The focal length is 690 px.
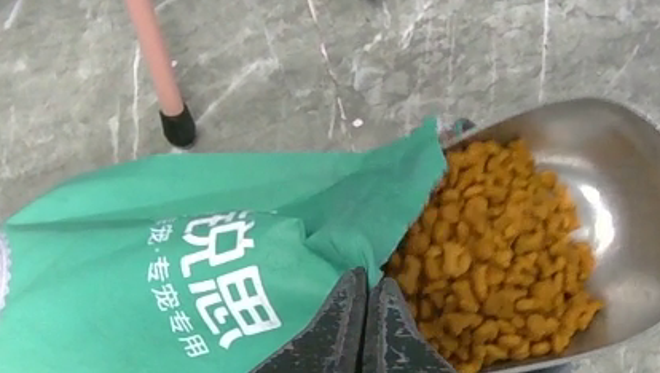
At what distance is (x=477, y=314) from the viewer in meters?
0.189

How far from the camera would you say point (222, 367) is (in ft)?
0.561

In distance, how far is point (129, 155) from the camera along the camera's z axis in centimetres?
45.2

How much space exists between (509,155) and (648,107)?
38.8 cm

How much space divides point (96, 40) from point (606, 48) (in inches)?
14.85

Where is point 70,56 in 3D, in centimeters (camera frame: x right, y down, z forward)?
(-16.3, -8.2, 45.9)

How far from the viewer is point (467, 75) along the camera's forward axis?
1.662ft

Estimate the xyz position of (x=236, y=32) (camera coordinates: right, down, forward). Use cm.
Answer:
(-6.2, -10.4, 48.1)

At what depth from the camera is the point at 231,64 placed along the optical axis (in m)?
0.476

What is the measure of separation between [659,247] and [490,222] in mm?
63

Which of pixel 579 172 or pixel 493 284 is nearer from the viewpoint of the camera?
pixel 493 284

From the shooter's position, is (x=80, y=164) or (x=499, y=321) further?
(x=80, y=164)

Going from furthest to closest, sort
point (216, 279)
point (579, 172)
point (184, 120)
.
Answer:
point (184, 120) > point (579, 172) > point (216, 279)

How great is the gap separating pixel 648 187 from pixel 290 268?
4.91 inches

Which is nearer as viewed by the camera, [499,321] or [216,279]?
[216,279]

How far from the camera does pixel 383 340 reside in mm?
103

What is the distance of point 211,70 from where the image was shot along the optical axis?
47.3 cm

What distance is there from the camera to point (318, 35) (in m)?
0.491

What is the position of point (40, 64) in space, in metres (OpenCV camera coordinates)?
(-0.180, -0.076, 0.455)

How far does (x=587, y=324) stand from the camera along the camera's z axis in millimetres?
207

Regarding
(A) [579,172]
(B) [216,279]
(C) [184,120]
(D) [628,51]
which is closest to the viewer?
(B) [216,279]

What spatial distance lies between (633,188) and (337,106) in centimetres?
29.0

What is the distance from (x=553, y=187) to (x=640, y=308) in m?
0.049
